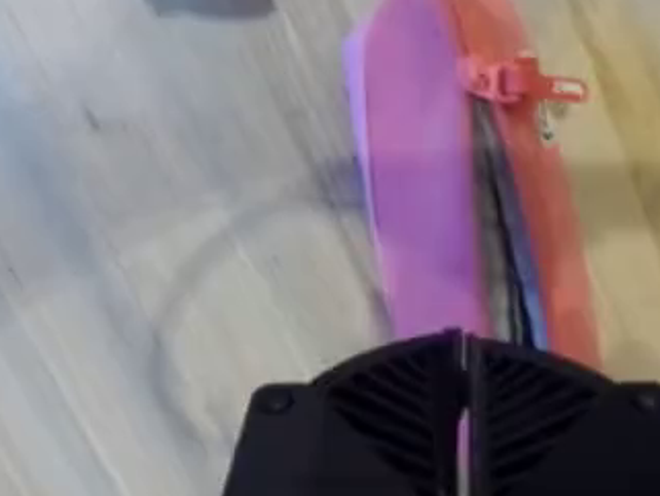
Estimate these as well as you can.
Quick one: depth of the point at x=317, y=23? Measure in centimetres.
about 33.5 cm
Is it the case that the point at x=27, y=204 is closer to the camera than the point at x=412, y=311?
no
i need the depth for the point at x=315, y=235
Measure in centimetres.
about 34.9 cm
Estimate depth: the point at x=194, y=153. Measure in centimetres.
about 34.7 cm
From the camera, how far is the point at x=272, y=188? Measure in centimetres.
about 34.7 cm
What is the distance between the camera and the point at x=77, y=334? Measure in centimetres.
about 36.4 cm
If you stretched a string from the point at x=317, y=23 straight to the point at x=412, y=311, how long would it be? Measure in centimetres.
about 13.1 cm
